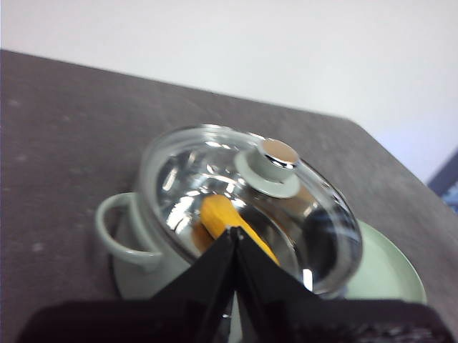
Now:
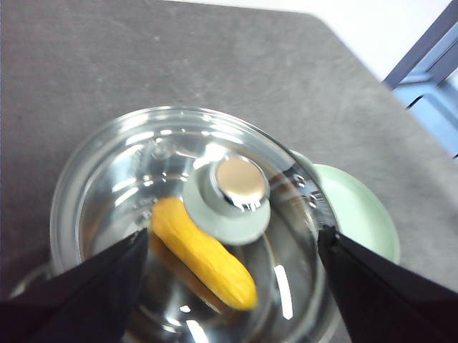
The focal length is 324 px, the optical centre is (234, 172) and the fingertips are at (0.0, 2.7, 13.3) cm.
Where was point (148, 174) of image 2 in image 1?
[203, 186]
